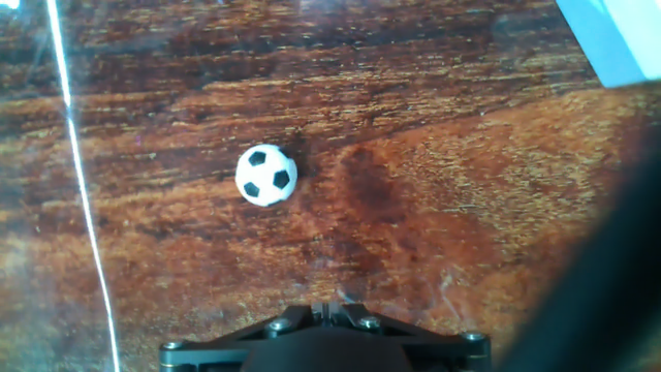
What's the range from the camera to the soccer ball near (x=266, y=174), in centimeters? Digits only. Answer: 25.5
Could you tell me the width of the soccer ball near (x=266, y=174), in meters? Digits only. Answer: 0.034
